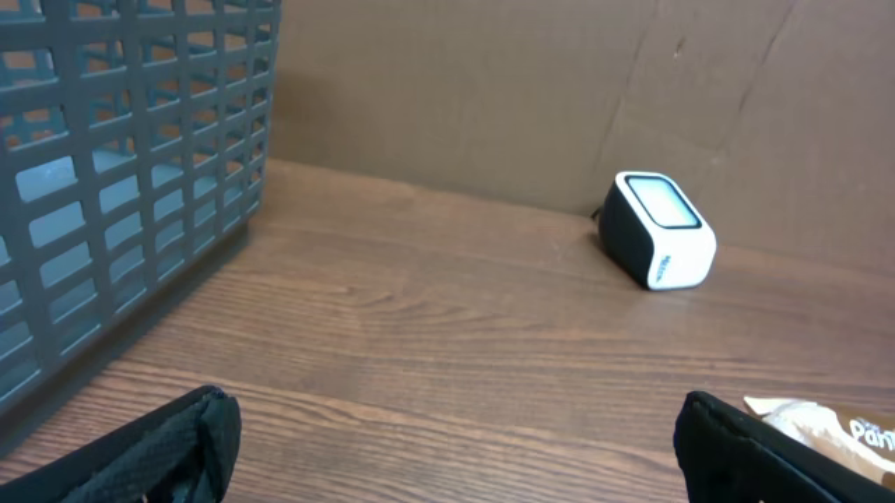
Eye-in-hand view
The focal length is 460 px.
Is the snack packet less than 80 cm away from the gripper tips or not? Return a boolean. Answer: true
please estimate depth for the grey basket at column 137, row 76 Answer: Maybe 22.1 cm.
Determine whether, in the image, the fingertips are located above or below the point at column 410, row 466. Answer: The fingertips appear above the point at column 410, row 466 in the image.
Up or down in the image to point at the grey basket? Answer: Up, in the image.
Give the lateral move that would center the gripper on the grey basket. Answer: I'd say 15.2 cm left.
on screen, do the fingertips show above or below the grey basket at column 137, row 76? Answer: In the 2D image, the fingertips are below the grey basket at column 137, row 76.
